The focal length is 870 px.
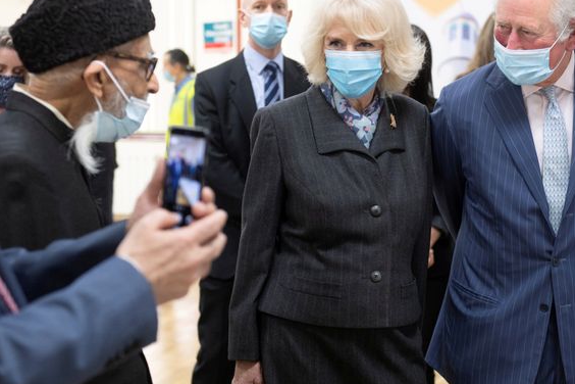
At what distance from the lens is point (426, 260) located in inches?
90.4

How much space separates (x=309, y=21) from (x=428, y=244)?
2.29 feet

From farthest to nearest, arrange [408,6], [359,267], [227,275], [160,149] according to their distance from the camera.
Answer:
[160,149]
[408,6]
[227,275]
[359,267]

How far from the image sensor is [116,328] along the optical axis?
3.48 feet

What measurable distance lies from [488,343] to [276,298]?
0.54 meters

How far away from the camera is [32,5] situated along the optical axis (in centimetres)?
174

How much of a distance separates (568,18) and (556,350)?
2.68ft

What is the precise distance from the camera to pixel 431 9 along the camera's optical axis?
282 inches

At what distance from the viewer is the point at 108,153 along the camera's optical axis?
366 cm

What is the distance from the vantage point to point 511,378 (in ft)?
6.77

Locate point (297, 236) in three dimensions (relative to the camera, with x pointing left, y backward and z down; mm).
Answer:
(-25, -2205, 112)

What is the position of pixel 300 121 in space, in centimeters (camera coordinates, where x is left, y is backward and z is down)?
(-3, -224, -18)

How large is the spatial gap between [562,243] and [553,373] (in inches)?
12.5

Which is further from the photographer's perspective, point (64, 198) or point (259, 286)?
point (259, 286)

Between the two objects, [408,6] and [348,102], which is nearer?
[348,102]

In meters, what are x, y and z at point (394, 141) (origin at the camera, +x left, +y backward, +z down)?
(-0.28, -2.23, -0.13)

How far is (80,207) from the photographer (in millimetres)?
1728

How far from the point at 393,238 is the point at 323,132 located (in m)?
0.32

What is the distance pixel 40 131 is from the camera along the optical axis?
1.69 meters

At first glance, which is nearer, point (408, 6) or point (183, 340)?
point (183, 340)

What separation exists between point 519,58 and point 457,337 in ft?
2.34

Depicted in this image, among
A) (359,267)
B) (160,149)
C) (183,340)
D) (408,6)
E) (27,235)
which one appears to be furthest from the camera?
(160,149)

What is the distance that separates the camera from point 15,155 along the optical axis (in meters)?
1.61
